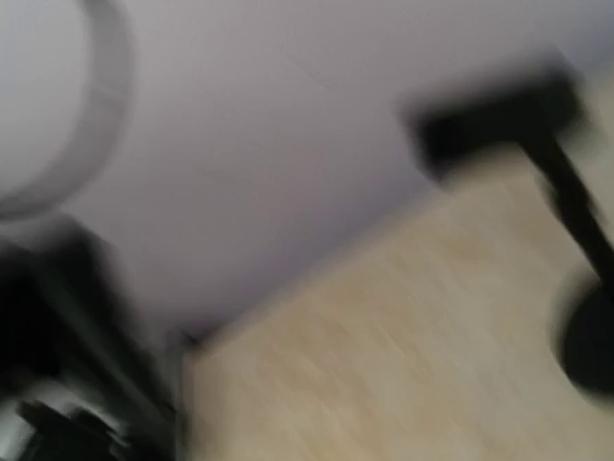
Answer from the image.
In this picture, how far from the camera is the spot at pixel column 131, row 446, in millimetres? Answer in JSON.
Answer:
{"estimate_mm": 572}
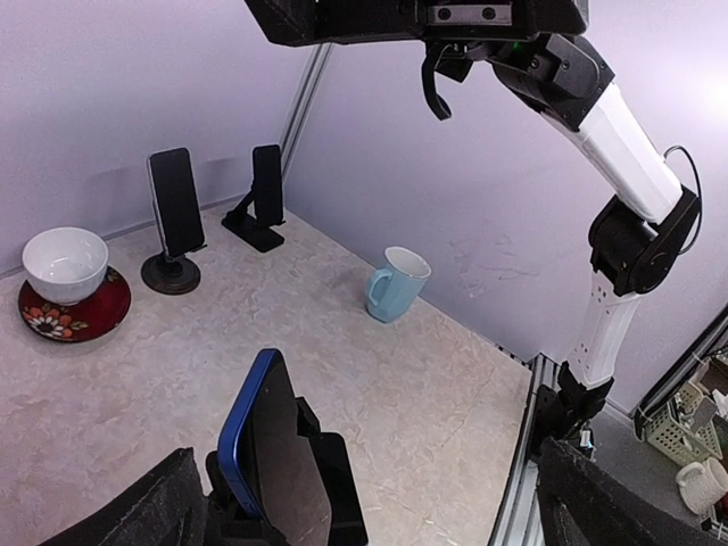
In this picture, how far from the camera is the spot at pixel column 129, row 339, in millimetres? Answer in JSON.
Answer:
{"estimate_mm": 440}
